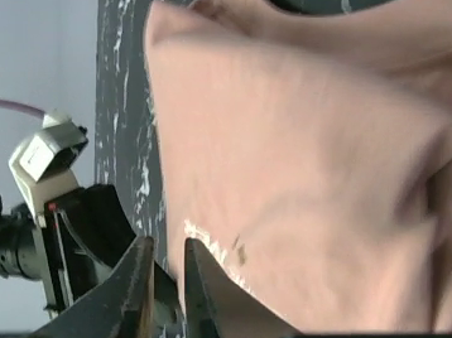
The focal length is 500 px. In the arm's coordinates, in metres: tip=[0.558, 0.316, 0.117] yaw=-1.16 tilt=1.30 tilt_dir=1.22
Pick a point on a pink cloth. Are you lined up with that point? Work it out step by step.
Pink cloth: pixel (369, 163)
Where the gripper would land if lowered straight down: (354, 221)
Gap right in the picture: about 0.006 m
Gap up in the picture: about 0.021 m
Picture right, in the arm's axes = (cos(yaw), sin(yaw)) = (cos(-1.16), sin(-1.16)) = (0.399, -0.917)
Picture up, in the arm's axes = (-sin(yaw), cos(yaw)) = (0.917, 0.399)
Move = gap right * picture right + gap up * picture up = 0.006 * (0.399, -0.917) + 0.021 * (0.917, 0.399) = (0.022, 0.003) m
New position = tip + move = (0.558, 0.316) + (0.022, 0.003) = (0.580, 0.319) m
Length of the move = sqrt(0.022^2 + 0.003^2) = 0.022 m
Lined up (within 0.02 m)? 0.022 >= 0.02, so no
